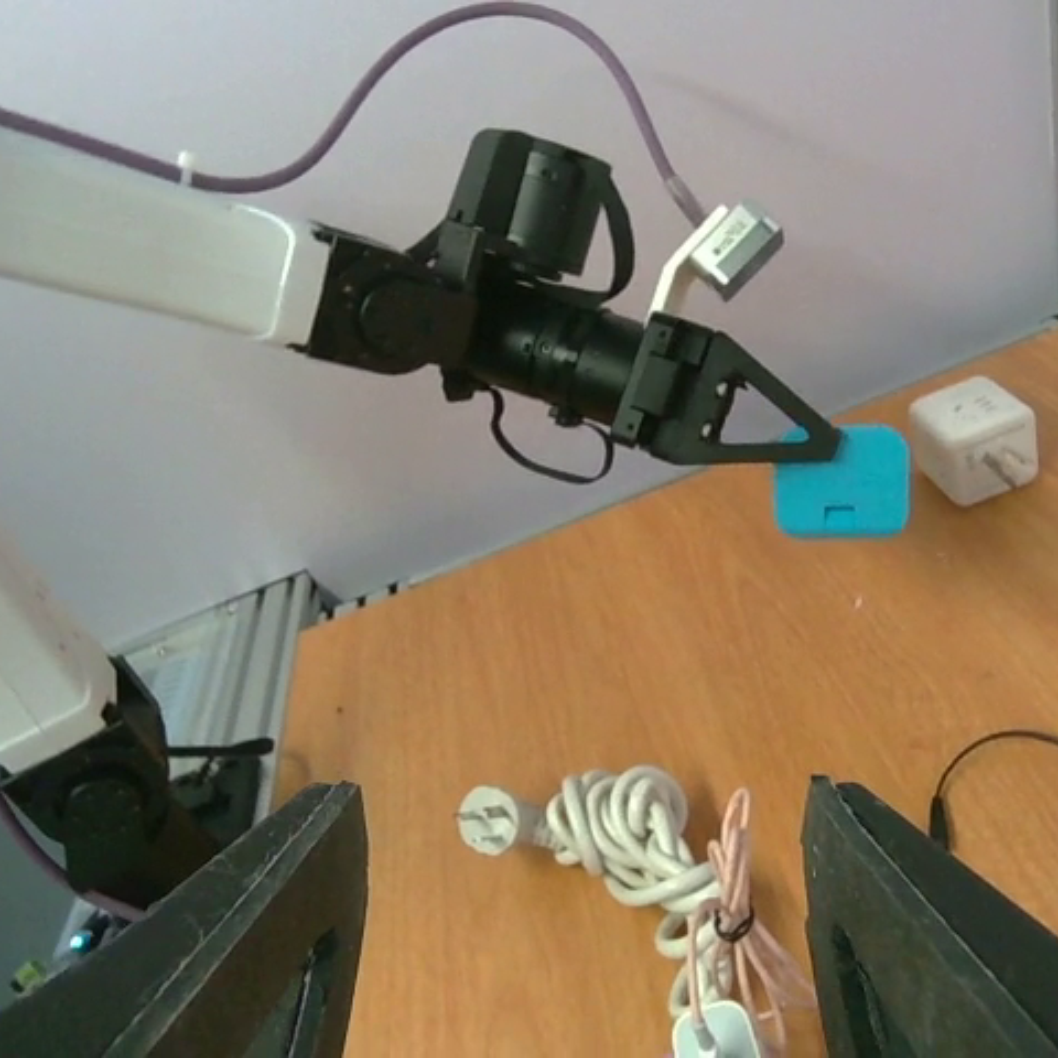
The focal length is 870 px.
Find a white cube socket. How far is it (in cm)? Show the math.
Location: (968, 430)
Opposite edges: (954, 383), (996, 495)
Apparent size = √((996 - 954)² + (495 - 383)²) = 120 px
True size ≈ 7.6 cm
Depth = focal length · true size / apparent size = 870 · 7.6 / 120 = 55.1 cm
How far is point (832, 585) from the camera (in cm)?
54.1
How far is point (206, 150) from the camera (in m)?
0.582
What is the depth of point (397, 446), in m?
0.724
